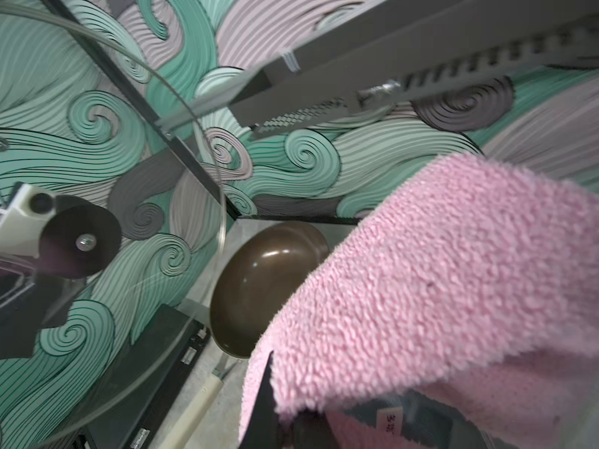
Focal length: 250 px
the point at (111, 125) observed depth (m)	0.683
depth to the point at (92, 324) (m)	0.656
the point at (93, 47) vs the point at (424, 49) nearer	point at (424, 49)
